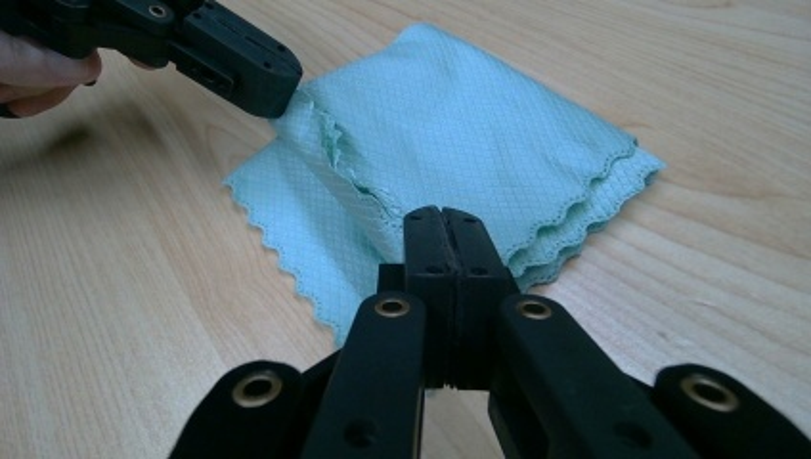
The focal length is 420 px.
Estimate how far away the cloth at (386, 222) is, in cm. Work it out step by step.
True span ≈ 12.3 cm
Edges: (309, 300), (530, 79)
Span in the image = √((530 - 309)² + (300 - 79)²) = 313 px
Depth = focal length · true span / span in the image = 420 · 12.3 / 313 = 16.5 cm
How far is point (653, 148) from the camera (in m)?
0.157
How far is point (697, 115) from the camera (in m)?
0.163
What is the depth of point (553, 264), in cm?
12.4
